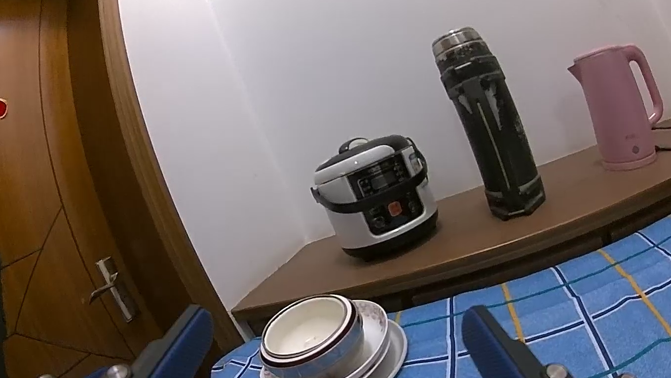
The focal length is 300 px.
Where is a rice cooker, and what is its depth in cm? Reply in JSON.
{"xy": [372, 188], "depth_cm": 50.8}
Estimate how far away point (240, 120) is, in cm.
83.5
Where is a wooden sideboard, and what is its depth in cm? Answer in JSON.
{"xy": [591, 208], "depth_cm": 33.1}
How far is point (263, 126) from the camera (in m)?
0.905
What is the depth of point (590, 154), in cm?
53.8
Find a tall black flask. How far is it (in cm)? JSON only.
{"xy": [471, 74], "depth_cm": 40.0}
